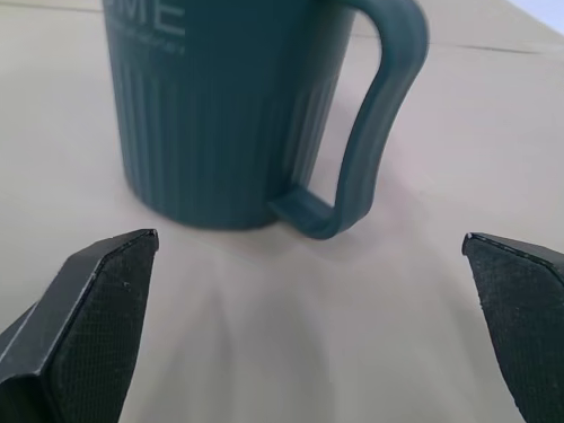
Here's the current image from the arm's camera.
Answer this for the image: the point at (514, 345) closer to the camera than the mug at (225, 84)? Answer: Yes
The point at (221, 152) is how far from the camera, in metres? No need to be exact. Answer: Its depth is about 0.14 m.
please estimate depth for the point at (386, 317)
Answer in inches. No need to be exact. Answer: Around 6 in.
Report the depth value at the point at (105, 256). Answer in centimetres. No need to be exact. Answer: 7 cm.
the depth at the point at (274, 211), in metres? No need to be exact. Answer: The depth is 0.16 m.
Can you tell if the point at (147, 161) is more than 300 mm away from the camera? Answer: No
